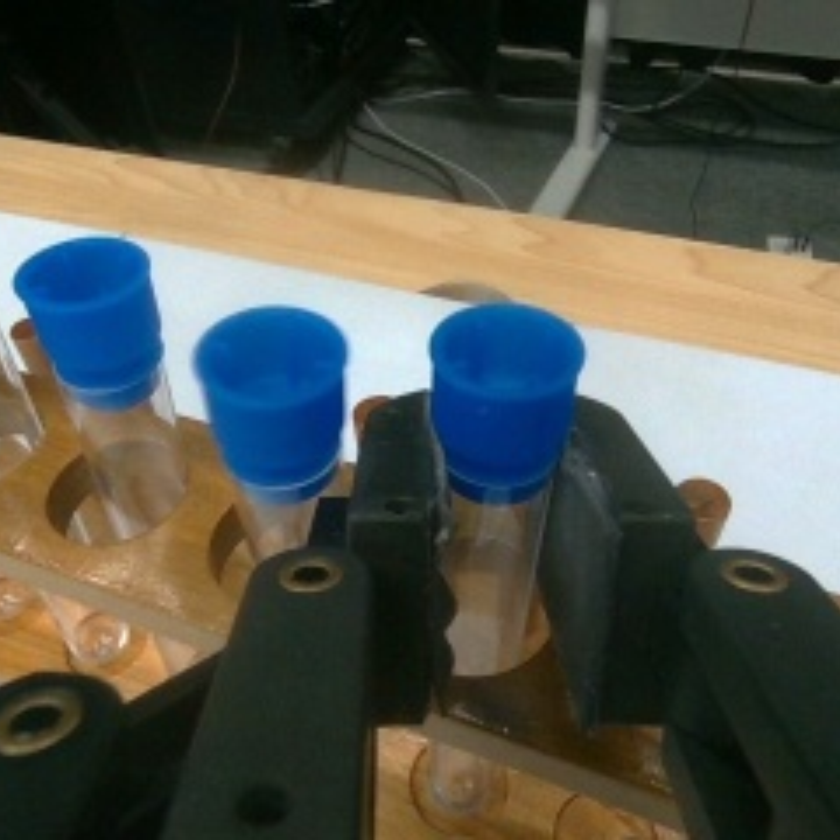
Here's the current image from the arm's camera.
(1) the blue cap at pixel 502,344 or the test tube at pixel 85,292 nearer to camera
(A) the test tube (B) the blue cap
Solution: (B)
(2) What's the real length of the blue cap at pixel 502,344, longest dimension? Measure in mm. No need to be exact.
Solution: 19mm
